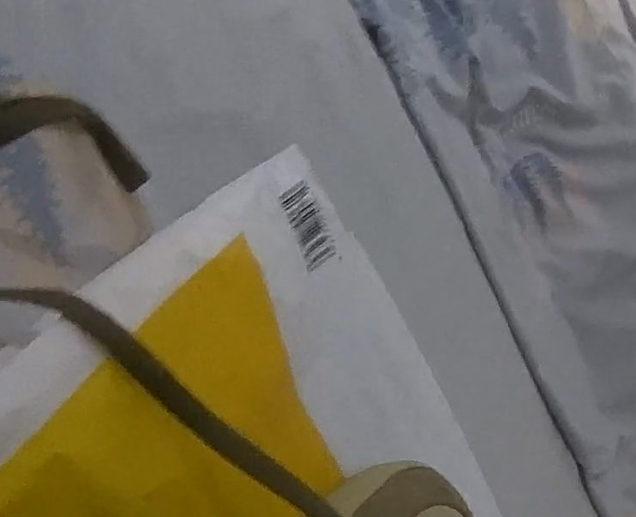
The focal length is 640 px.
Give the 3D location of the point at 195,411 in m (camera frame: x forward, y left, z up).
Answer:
(0.161, 0.032, -0.039)

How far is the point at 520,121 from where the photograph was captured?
2.138 ft

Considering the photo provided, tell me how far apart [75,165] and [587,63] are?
0.675 meters

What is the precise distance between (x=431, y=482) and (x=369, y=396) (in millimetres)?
44

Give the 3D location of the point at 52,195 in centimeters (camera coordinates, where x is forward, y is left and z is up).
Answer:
(18.4, 8.1, 2.2)

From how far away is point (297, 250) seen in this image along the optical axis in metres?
0.243

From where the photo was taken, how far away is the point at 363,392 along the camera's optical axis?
25.1 cm

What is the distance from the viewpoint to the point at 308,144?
33.2cm

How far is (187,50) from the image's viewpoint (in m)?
0.273

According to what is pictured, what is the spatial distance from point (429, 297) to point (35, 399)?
301 mm

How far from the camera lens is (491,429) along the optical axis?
16.14 inches

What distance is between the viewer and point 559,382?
0.574 metres

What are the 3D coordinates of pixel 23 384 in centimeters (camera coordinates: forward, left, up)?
(12.1, 6.1, -2.3)

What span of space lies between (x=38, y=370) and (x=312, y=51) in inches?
11.80

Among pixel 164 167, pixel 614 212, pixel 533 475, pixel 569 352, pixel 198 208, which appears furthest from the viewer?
pixel 614 212

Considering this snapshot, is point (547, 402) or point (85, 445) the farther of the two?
point (547, 402)

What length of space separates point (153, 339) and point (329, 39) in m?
0.300

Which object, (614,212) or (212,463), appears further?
(614,212)

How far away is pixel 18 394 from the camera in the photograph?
0.119 meters

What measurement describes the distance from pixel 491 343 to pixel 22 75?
1.245ft

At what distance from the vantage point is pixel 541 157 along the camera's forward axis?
26.47 inches

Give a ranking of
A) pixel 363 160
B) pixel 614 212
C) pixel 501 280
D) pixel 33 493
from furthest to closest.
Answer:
1. pixel 614 212
2. pixel 501 280
3. pixel 363 160
4. pixel 33 493

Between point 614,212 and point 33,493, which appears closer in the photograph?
point 33,493
